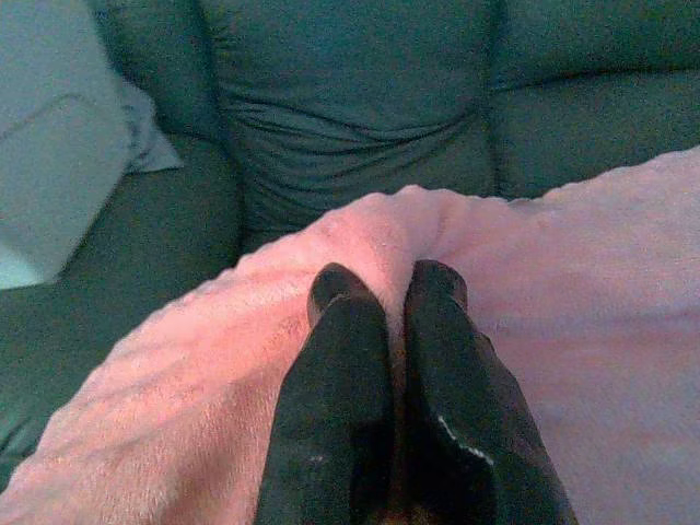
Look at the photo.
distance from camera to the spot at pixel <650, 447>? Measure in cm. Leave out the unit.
8.0
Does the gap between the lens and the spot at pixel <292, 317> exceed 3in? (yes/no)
Yes.
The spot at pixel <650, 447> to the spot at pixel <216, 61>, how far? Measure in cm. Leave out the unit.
78.9
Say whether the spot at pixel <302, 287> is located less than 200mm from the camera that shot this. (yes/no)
Yes.
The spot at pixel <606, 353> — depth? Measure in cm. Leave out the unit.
10.0
